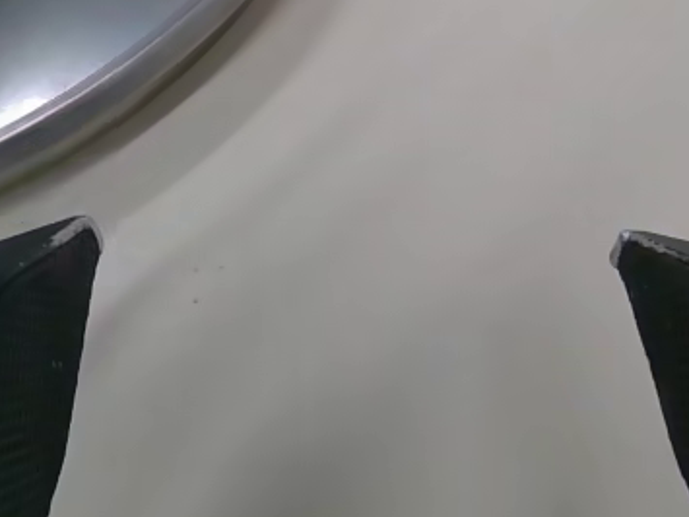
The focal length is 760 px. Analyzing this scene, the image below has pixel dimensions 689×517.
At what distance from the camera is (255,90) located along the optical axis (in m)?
0.167

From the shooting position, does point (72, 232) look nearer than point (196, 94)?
Yes

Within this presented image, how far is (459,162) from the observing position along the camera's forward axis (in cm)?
16.3

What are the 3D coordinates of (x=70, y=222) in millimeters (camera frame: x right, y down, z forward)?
(-35, -5, 94)

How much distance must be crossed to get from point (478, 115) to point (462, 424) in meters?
0.069

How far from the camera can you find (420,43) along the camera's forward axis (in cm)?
17.5

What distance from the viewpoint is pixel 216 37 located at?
0.554 feet

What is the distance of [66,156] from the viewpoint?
0.514 feet

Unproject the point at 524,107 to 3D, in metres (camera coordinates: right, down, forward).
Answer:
(0.040, -0.034, 0.170)

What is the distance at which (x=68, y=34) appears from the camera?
171 millimetres

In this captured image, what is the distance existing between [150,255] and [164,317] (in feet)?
0.046

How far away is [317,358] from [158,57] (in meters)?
0.067

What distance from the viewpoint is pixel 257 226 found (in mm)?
155

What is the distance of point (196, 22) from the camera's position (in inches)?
5.91

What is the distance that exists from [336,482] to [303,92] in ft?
0.276

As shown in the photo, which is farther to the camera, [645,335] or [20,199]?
[20,199]

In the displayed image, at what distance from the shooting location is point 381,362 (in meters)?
0.144

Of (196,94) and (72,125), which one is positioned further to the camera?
(196,94)

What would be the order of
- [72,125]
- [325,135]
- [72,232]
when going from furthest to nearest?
[325,135], [72,125], [72,232]

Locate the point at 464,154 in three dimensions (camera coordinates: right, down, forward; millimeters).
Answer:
(26, -23, 164)

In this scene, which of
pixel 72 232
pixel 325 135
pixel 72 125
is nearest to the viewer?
pixel 72 232

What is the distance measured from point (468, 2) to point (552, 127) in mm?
38
